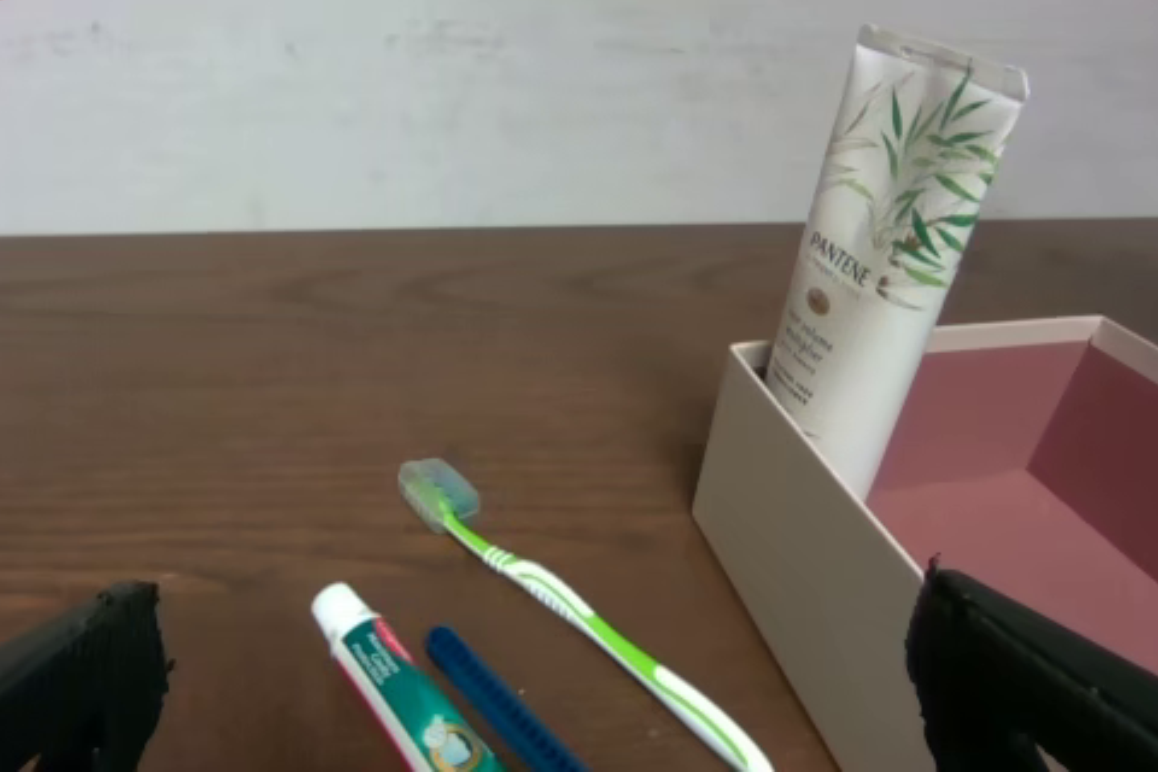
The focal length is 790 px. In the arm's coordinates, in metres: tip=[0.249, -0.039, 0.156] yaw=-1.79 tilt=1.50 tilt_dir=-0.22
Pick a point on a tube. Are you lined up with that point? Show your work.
Tube: at (932, 100)
Spot straight below the gripper: below the image
Gap right in the image: about 0.117 m
Gap up in the image: about 0.168 m
Image right, in the arm's axes = (cos(yaw), sin(yaw)) = (cos(-1.79), sin(-1.79)) = (-0.217, -0.976)
Image up, in the arm's axes = (-sin(yaw), cos(yaw)) = (0.976, -0.217)
Move = gap right * image right + gap up * image up = 0.117 * (-0.217, -0.976) + 0.168 * (0.976, -0.217) = (0.139, -0.151) m
New position = tip + move = (0.249, -0.039) + (0.139, -0.151) = (0.388, -0.190) m
Length of the move = sqrt(0.139^2 + (-0.151)^2) = 0.205 m
Lined up (within 0.02 m)? 0.205 >= 0.02, so no
